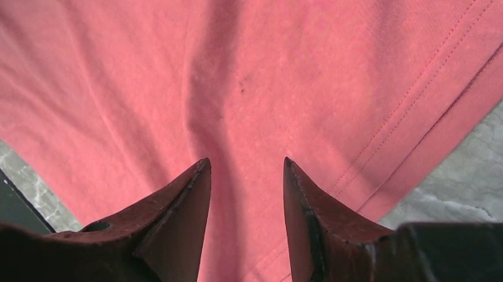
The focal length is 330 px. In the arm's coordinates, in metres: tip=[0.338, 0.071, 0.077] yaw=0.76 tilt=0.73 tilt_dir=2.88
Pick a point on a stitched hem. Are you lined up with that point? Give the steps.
Stitched hem: pixel (418, 87)
Spot straight below the gripper: (294, 132)
Error right in the picture ~ 0.068 m
Error up in the picture ~ 0.032 m
Picture right, in the arm's axes = (cos(yaw), sin(yaw)) = (cos(0.76), sin(0.76)) = (0.725, 0.689)
Picture up, in the arm's axes = (-sin(yaw), cos(yaw)) = (-0.689, 0.725)
Move = error right * picture right + error up * picture up = 0.068 * (0.725, 0.689) + 0.032 * (-0.689, 0.725) = (0.027, 0.070) m
New position = tip + move = (0.338, 0.071) + (0.027, 0.070) = (0.365, 0.141) m
Length of the move = sqrt(0.027**2 + 0.070**2) = 0.075 m
Lined up (within 0.02 m)? 0.075 >= 0.02, so no
